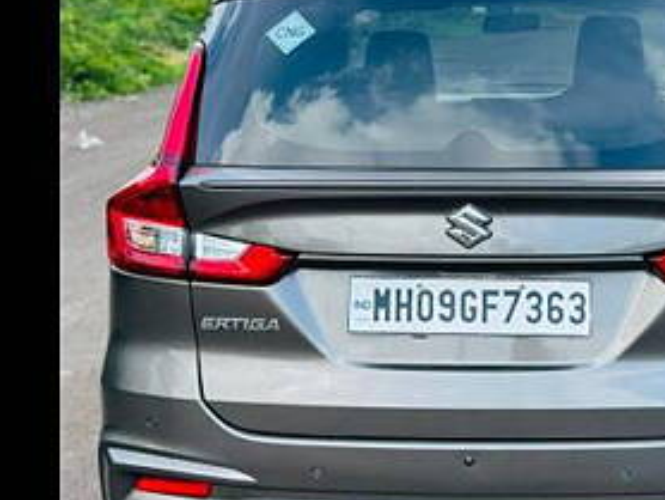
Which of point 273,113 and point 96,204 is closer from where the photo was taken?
point 273,113

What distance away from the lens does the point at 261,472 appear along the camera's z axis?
147 inches

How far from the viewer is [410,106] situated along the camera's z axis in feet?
12.5

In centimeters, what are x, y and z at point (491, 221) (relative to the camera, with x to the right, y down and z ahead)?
(36, -7, 360)

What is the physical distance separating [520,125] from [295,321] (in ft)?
2.33

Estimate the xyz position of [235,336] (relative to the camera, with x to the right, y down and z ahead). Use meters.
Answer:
(-0.23, 0.20, 3.76)

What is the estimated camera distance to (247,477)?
376cm

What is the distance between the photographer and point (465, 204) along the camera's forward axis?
362cm

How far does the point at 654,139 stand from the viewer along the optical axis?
3.69 m

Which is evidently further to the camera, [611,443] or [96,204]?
[96,204]

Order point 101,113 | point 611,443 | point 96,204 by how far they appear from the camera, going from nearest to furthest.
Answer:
point 611,443
point 96,204
point 101,113

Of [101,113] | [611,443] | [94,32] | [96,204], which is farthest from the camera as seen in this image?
[94,32]

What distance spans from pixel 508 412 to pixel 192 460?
0.78 m

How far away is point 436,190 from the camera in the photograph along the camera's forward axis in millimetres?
3630

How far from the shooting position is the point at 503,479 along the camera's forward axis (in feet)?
11.8

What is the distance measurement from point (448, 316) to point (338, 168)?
0.44 m

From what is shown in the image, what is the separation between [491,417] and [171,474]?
805mm

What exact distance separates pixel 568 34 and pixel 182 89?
0.98 metres

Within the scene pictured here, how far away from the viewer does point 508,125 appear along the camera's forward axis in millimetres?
3752

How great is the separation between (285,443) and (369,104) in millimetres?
835

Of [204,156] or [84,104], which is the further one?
[84,104]

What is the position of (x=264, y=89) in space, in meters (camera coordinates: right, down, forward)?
(-0.17, -0.39, 3.89)

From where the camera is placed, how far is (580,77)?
3.83 metres
